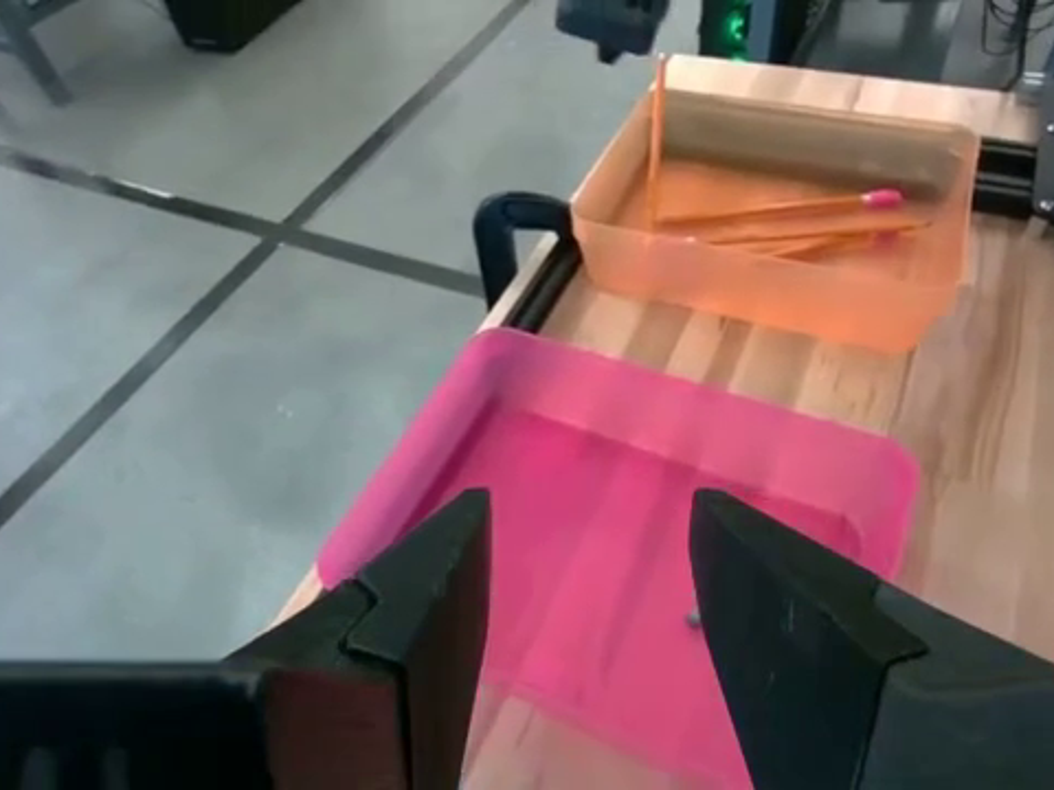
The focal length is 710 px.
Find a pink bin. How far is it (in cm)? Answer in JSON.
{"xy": [589, 437], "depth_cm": 46.0}
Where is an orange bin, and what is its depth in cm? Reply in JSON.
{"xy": [756, 152], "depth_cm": 61.3}
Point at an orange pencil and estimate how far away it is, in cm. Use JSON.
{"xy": [657, 97], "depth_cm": 61.0}
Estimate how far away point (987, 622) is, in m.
0.362
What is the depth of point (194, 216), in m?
2.398
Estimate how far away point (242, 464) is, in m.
1.685
